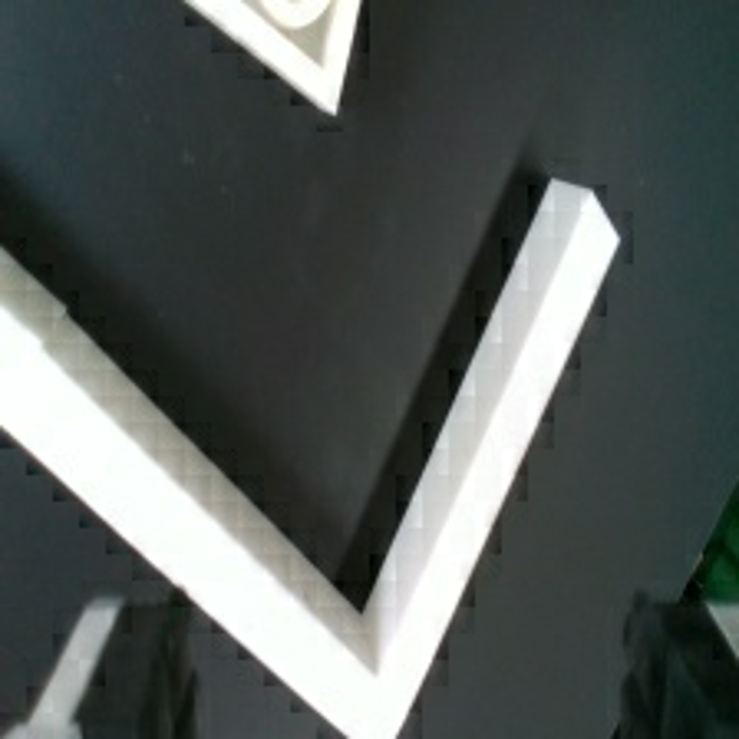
From the camera's point of view, is the point at 532,526 or the point at 123,258 farther away?
The point at 532,526, it's more distant.

Looking at this photo, what's the depth of the point at 70,466, in centimetres?
Around 18.2 cm.

Camera-to-point at 209,602 range, in centimetres?
Depth: 20.4 cm.

